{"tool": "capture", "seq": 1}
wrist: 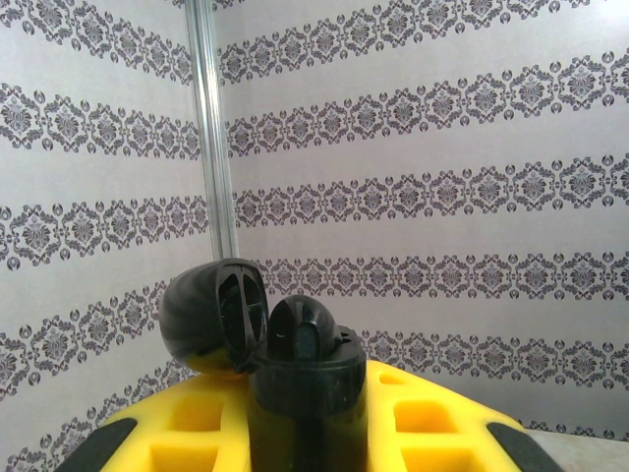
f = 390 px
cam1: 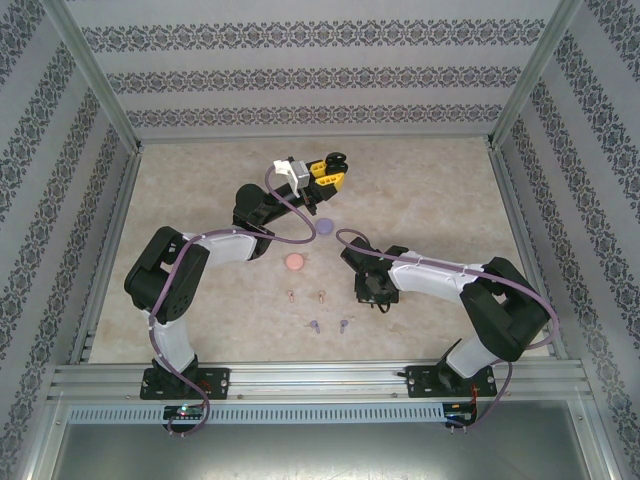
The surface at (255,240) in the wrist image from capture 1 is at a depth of 74.8 centimetres.
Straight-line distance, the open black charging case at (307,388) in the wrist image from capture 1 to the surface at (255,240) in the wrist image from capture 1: 69.2 centimetres.
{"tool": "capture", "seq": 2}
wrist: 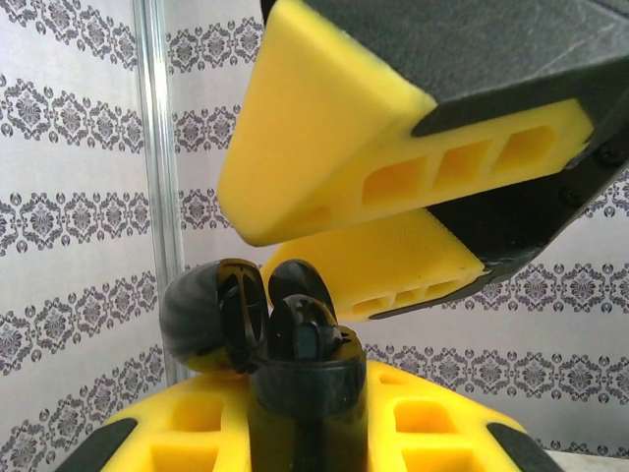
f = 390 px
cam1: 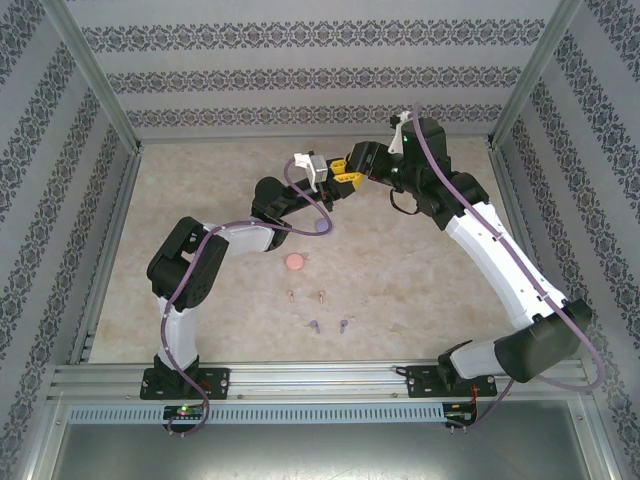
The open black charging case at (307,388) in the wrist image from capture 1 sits 6.4 centimetres from the camera.
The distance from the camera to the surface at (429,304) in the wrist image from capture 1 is 63.9 centimetres.
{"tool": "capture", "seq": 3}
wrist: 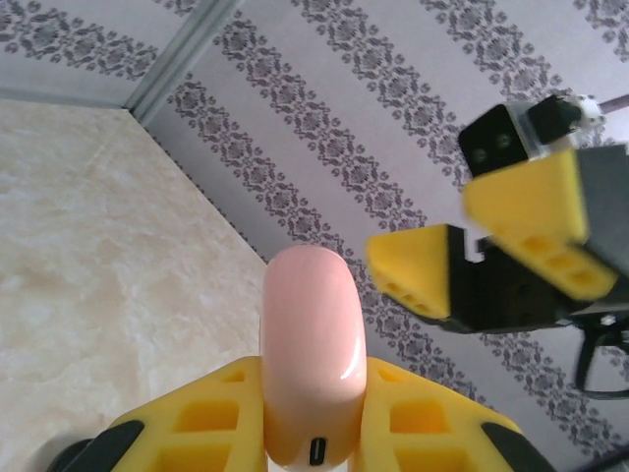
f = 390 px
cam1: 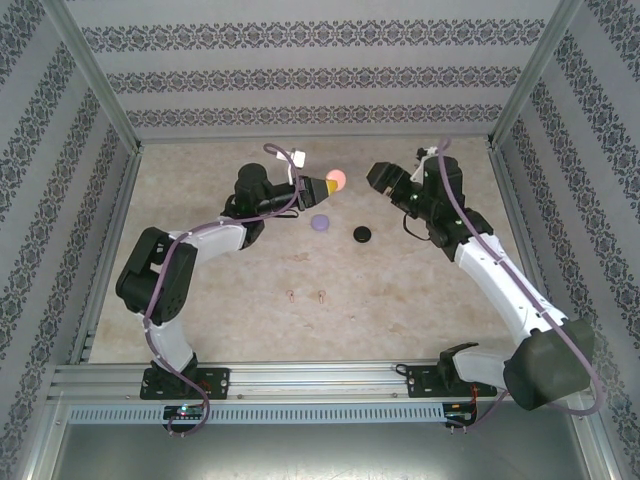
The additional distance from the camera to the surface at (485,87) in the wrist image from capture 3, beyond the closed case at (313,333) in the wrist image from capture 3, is 50.1 centimetres.
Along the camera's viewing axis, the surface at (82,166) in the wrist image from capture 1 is 50.5 centimetres out.
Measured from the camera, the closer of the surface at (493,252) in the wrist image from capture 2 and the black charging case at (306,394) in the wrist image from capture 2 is the black charging case at (306,394) in the wrist image from capture 2.
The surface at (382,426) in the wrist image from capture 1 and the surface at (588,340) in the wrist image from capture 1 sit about 64.5 centimetres from each other.
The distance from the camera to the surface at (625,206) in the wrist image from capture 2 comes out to 51.2 centimetres.
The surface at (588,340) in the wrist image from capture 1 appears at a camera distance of 55.8 centimetres.
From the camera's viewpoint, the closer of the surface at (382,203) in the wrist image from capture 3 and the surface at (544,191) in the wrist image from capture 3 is the surface at (544,191) in the wrist image from capture 3.
